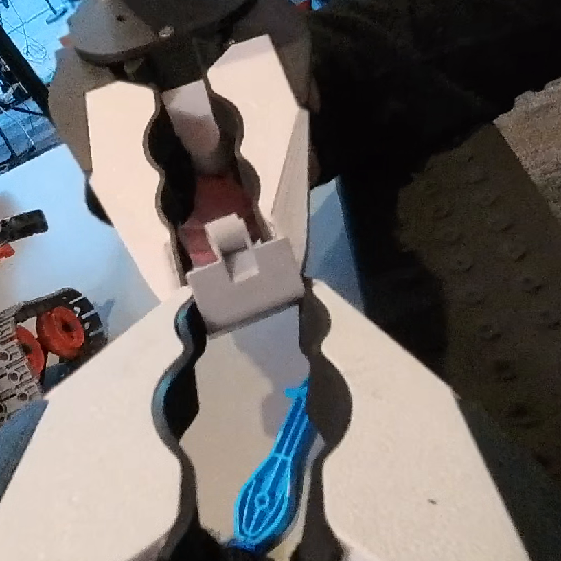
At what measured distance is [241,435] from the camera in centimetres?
27.7

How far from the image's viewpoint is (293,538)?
8.91 inches

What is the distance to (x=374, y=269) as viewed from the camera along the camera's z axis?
29.2cm

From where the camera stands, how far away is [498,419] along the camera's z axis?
20.9cm

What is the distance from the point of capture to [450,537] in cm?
6.8

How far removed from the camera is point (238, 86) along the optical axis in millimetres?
192

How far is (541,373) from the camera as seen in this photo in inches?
8.51

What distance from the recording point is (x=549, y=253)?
0.847 ft

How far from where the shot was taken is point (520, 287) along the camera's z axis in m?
0.250
